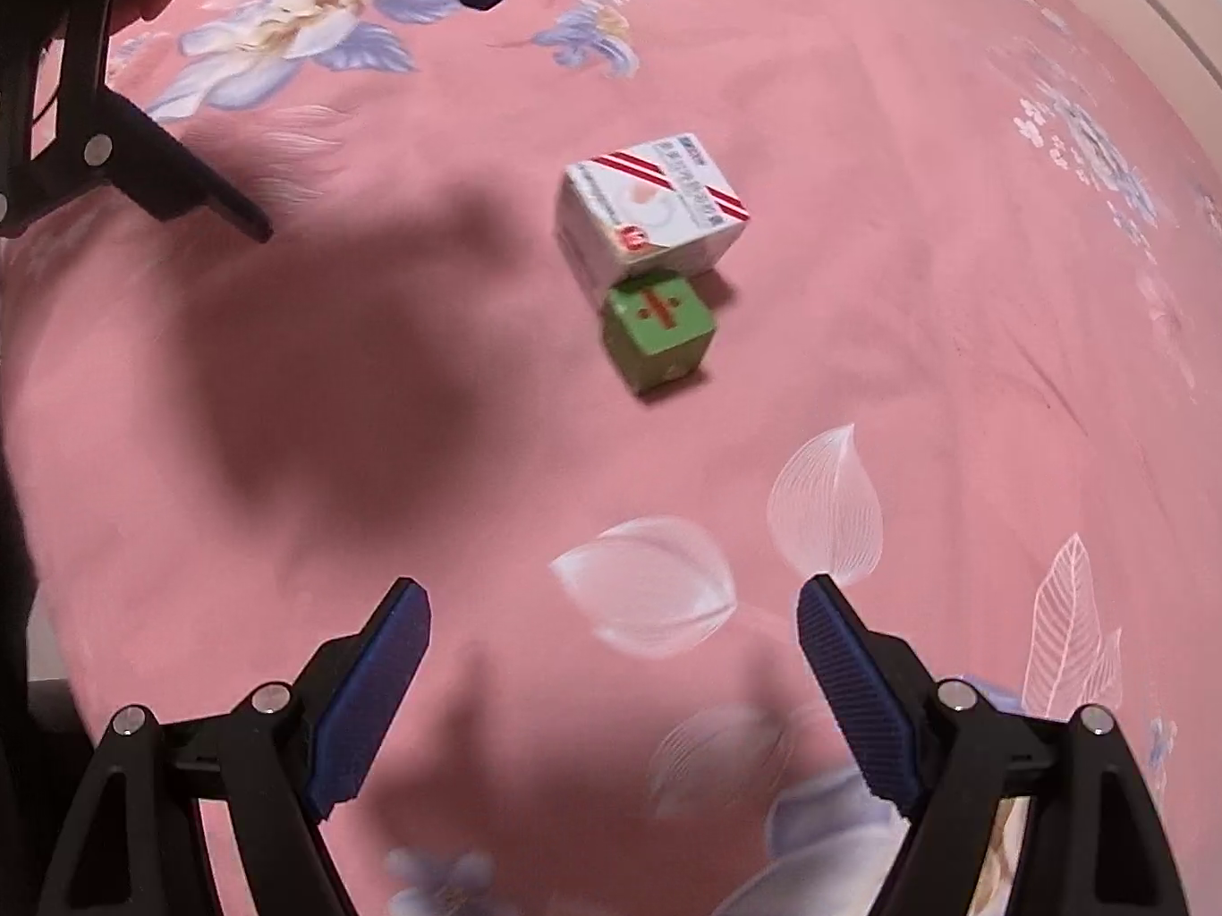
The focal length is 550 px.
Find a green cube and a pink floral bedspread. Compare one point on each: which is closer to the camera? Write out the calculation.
Green cube: pixel (660, 329), depth ≈ 17.5 cm
Pink floral bedspread: pixel (976, 360), depth ≈ 21.7 cm
Compare the depths: 17.5 < 21.7
Closer to the camera: green cube
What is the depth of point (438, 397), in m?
0.18
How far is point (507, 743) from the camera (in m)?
0.15
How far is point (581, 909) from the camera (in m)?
0.13
